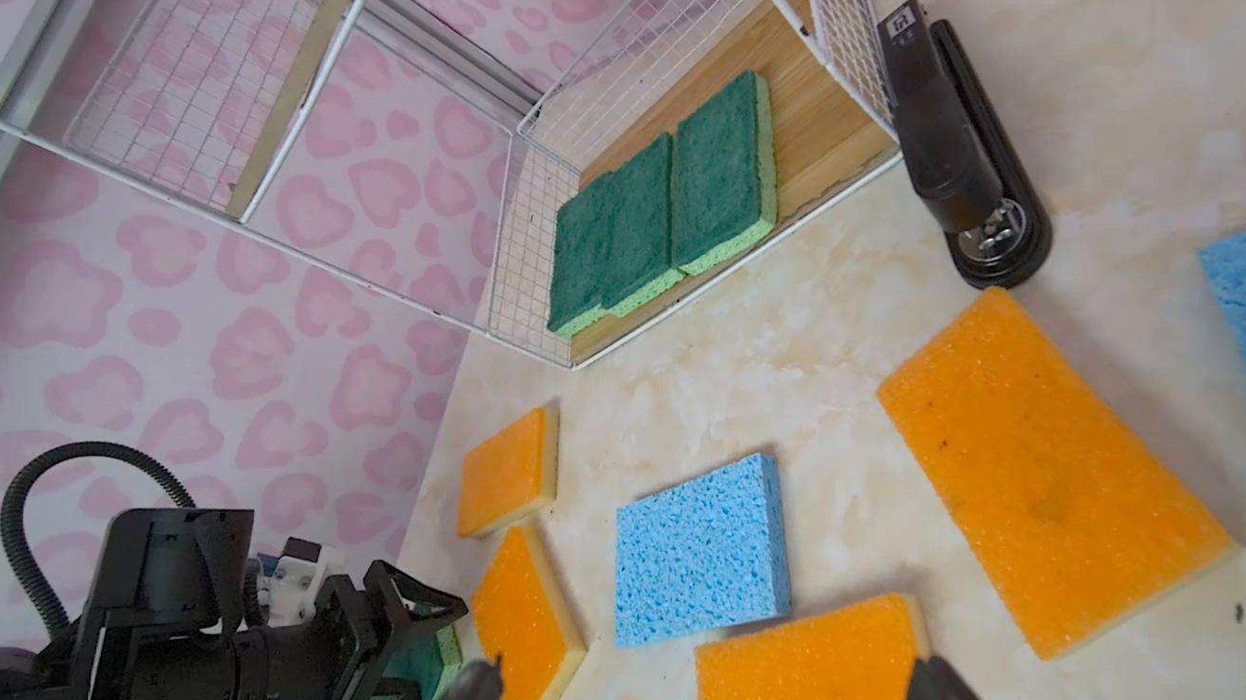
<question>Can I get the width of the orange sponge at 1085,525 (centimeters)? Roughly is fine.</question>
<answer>7 centimeters.</answer>
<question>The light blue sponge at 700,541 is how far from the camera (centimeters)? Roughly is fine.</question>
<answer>34 centimeters.</answer>
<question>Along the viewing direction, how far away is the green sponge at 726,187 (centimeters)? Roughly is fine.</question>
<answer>39 centimeters.</answer>
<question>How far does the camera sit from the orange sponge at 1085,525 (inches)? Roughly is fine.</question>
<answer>8 inches.</answer>
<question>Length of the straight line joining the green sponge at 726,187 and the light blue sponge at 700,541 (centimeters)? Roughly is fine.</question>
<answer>20 centimeters.</answer>
